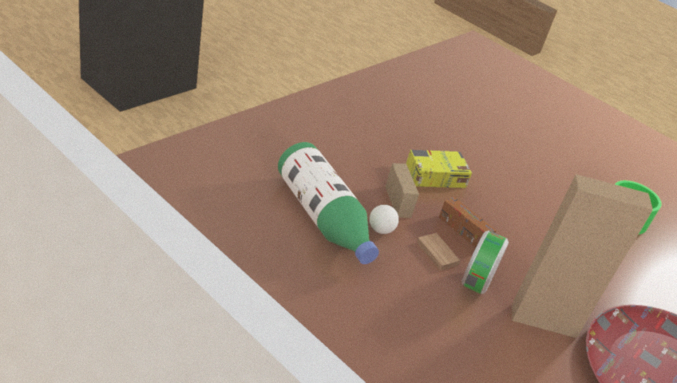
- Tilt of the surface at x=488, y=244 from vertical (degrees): 73 degrees
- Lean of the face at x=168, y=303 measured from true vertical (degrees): 0 degrees
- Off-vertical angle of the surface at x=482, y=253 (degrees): 52 degrees
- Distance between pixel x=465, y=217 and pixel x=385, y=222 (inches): 5.1 inches
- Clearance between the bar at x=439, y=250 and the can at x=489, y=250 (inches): 0.6 inches
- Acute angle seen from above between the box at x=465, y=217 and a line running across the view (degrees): 50 degrees
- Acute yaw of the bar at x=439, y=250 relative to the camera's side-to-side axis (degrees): 61 degrees
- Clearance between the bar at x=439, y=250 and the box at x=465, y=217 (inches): 1.6 inches
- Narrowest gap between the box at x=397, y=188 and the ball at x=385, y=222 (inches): 0.9 inches
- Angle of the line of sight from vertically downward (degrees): 53 degrees
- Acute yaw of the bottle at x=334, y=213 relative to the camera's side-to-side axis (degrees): 61 degrees
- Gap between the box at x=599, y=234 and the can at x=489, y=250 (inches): 1.5 inches
